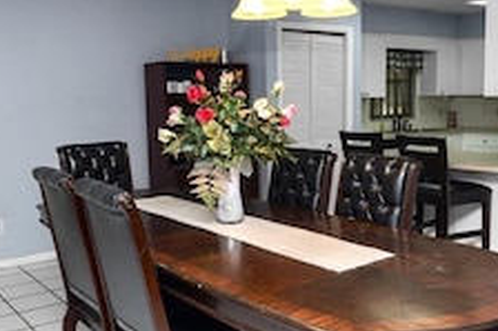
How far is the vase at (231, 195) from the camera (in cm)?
272.6
